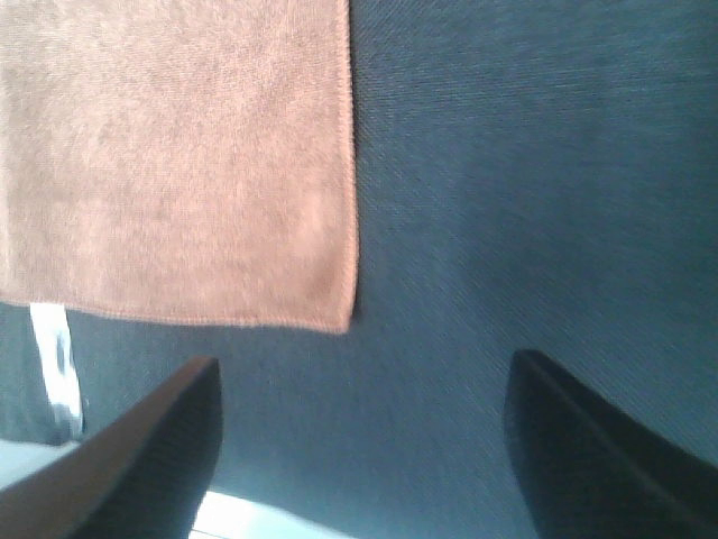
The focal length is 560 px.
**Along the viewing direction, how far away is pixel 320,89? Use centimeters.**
Roughly 20.7 cm.

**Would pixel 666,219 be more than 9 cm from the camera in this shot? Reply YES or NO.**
YES.

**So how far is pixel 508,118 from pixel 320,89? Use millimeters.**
Roughly 69 mm.

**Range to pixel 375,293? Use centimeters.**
Roughly 21.4 cm.

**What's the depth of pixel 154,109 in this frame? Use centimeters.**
Roughly 23.3 cm.

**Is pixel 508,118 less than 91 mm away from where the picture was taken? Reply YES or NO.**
NO.

